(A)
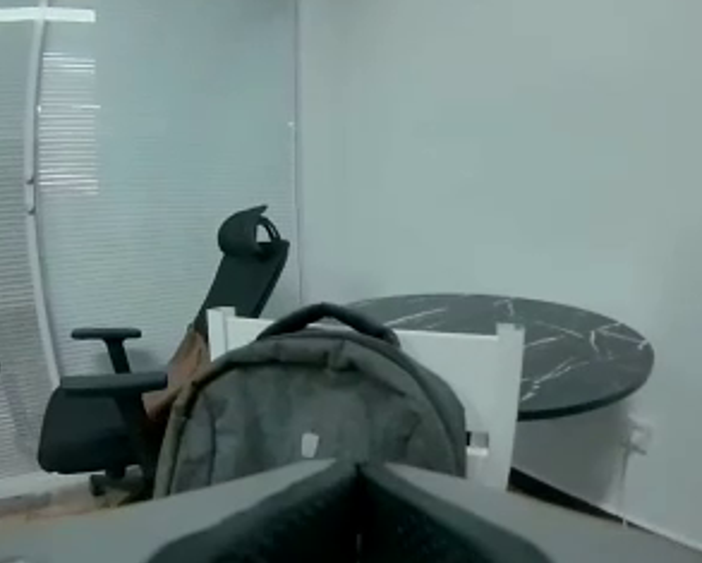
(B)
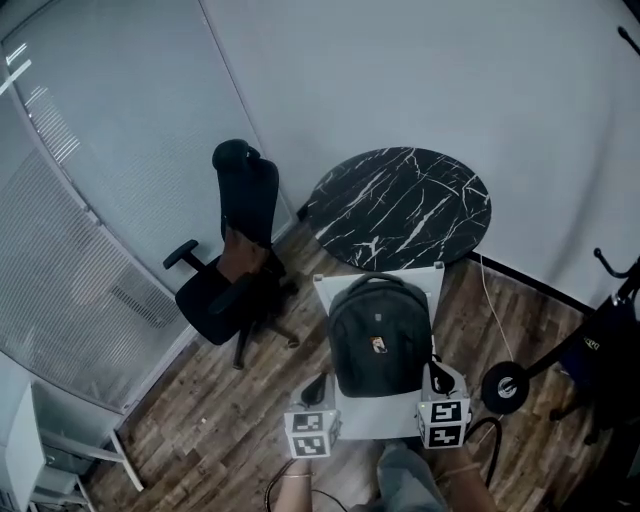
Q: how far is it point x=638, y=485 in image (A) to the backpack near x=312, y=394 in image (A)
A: 112.6 cm
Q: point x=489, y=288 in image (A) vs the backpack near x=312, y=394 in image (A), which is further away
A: point x=489, y=288 in image (A)
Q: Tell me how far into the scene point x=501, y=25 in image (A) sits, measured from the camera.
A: 103.2 cm
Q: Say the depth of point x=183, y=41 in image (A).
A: 129.3 cm
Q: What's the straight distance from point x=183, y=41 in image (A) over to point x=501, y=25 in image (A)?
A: 126.0 cm
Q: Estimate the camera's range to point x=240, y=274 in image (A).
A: 118.6 cm
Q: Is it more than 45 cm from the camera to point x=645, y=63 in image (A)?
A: yes
